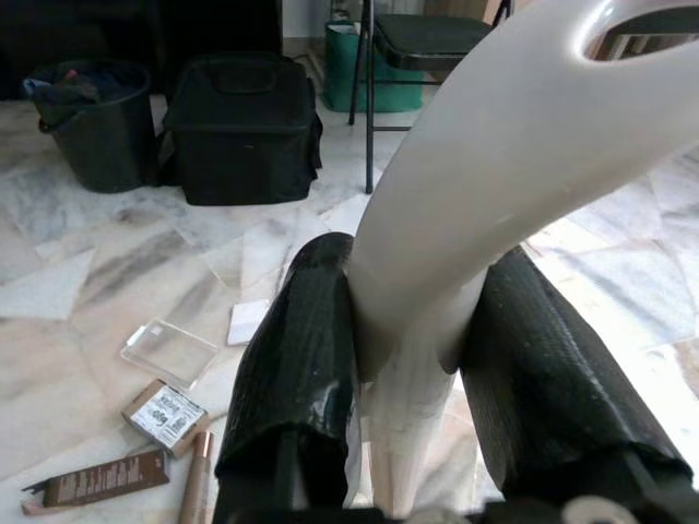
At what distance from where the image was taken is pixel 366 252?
6.6 cm

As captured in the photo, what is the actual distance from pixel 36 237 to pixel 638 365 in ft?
4.545

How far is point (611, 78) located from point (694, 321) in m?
1.245

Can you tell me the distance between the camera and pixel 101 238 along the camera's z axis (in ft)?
3.467

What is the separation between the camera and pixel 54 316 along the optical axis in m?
0.898

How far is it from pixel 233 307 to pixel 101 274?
1.028 ft

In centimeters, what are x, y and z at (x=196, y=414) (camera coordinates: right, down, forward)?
(-25.9, 26.7, 74.3)

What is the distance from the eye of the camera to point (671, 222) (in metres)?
1.295

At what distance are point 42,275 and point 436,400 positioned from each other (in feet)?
3.652

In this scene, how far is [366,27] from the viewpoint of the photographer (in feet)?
3.920

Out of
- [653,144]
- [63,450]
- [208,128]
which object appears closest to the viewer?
[653,144]

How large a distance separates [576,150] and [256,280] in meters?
0.966

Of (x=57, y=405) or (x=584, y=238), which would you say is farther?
(x=584, y=238)

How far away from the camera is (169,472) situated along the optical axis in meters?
0.702

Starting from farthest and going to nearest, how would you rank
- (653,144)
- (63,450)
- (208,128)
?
(208,128) > (63,450) > (653,144)

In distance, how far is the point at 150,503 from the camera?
68.2cm

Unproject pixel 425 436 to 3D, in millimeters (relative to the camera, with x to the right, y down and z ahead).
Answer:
(19, 46, 113)

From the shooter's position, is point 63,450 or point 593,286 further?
point 593,286

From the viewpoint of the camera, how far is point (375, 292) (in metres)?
0.066

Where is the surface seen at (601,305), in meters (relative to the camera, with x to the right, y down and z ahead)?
(0.596, 0.116, 1.042)

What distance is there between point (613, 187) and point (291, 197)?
114.7 cm

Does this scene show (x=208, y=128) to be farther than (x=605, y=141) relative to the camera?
Yes

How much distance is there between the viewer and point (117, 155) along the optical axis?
110.6cm
